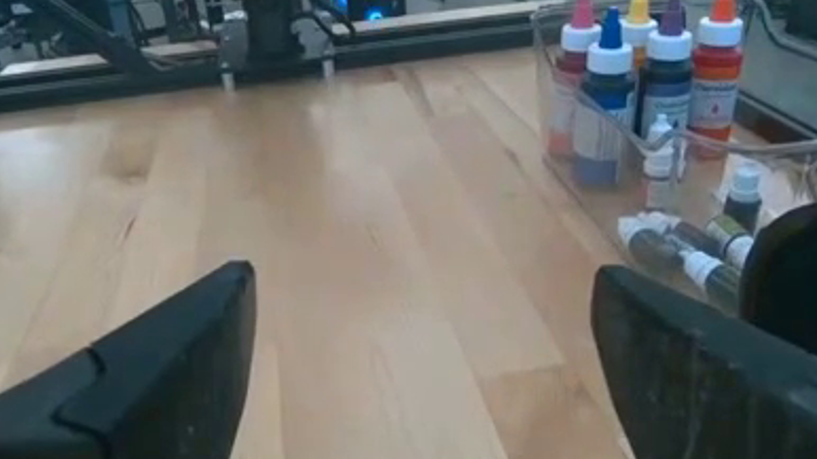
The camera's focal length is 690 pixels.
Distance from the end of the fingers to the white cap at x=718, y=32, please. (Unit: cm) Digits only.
42.4
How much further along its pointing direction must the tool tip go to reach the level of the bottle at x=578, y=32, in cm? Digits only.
36.4
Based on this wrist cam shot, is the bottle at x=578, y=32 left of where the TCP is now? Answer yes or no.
no
